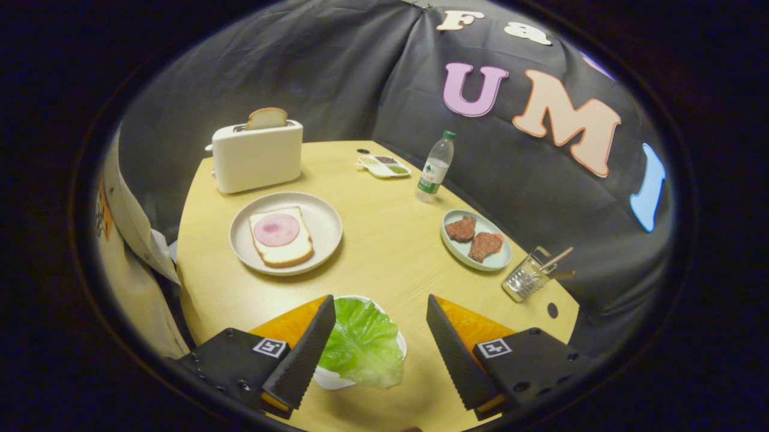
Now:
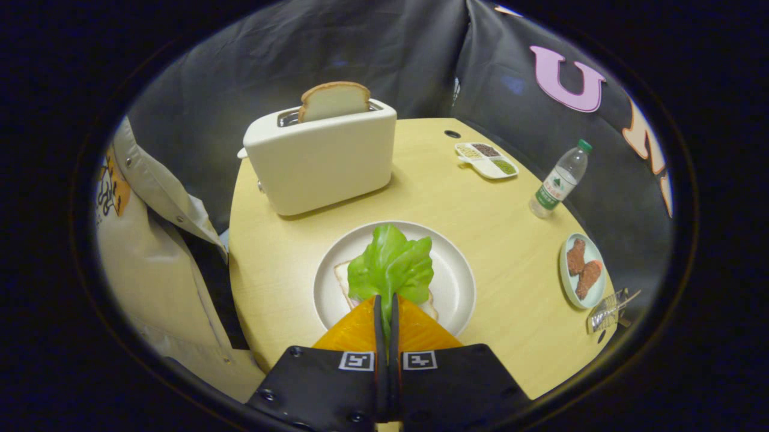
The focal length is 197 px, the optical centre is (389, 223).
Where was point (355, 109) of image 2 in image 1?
[278, 124]
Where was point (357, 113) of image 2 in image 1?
[278, 127]
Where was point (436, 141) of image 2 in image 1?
[346, 155]
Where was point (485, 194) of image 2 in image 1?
[373, 186]
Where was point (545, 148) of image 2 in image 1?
hidden
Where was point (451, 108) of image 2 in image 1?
[372, 134]
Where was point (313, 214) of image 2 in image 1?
[245, 195]
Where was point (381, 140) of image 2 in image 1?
[292, 145]
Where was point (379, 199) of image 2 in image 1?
[289, 187]
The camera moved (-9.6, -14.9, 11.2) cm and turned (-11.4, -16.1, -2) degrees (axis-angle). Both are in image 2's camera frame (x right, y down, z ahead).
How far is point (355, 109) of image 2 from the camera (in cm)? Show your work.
In image 1: (278, 124)
Lens distortion: too large to triangulate
Depth ≈ 20.2 cm
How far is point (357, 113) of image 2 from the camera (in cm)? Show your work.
In image 1: (278, 127)
Lens distortion: too large to triangulate
Depth ≈ 20.7 cm
